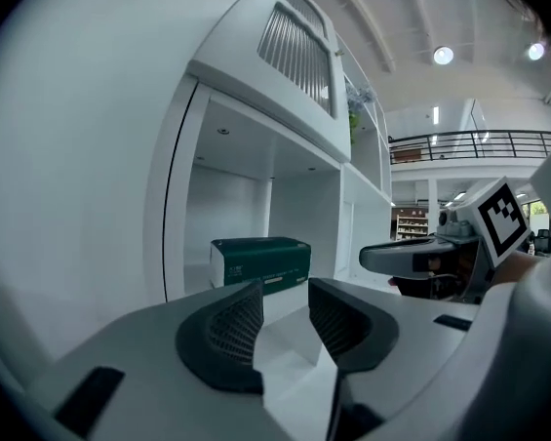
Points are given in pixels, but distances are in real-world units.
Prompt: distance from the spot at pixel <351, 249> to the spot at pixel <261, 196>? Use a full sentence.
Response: The actual distance between the spot at pixel <351, 249> and the spot at pixel <261, 196> is close to 735 mm.

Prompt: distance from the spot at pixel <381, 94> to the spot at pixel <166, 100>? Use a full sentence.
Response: The actual distance between the spot at pixel <381, 94> and the spot at pixel <166, 100> is close to 6422 mm.

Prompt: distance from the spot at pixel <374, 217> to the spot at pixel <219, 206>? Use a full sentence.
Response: The actual distance between the spot at pixel <374, 217> and the spot at pixel <219, 206> is close to 840 mm.

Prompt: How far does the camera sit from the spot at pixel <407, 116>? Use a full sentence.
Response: The spot at pixel <407, 116> sits 3366 mm from the camera.

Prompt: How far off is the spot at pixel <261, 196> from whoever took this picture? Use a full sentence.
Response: Seen from the camera, the spot at pixel <261, 196> lies at a depth of 433 mm.

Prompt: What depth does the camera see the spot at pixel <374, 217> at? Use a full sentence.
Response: The estimated depth of the spot at pixel <374, 217> from the camera is 771 mm.

